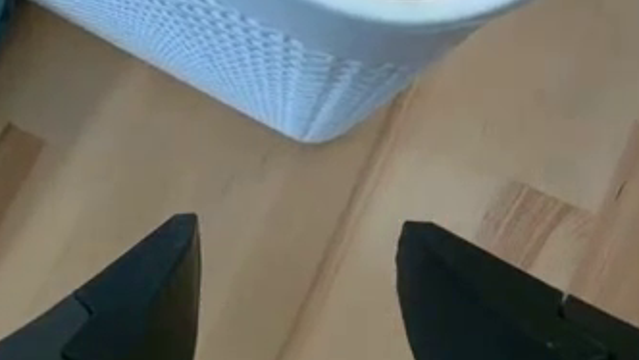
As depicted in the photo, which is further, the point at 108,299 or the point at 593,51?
the point at 593,51

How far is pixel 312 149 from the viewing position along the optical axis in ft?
0.999

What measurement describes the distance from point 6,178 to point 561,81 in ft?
0.907

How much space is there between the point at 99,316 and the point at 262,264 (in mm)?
231

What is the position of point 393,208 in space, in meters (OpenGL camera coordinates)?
(0.034, -0.013, -0.304)

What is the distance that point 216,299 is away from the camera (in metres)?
0.295

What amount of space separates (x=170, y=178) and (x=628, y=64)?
0.751ft

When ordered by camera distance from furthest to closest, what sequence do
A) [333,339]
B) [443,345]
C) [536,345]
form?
[333,339]
[443,345]
[536,345]

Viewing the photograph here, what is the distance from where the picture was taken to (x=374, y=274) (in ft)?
0.984

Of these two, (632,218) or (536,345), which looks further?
(632,218)

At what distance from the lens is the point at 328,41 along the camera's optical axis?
0.291ft

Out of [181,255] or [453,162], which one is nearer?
[181,255]

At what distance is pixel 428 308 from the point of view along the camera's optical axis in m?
0.096

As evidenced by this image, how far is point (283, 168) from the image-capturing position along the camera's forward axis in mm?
303

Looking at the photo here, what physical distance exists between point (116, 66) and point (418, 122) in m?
0.153

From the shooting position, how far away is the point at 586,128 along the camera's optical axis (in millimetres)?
313

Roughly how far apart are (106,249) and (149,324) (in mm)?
240

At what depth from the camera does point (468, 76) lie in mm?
313

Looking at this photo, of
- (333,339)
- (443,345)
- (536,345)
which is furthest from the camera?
(333,339)

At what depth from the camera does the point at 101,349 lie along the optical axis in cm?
6.1

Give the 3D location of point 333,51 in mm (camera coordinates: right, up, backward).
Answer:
(2, 20, -95)

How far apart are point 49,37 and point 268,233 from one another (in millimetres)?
151

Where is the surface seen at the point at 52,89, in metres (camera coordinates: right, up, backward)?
(-0.135, 0.046, -0.300)
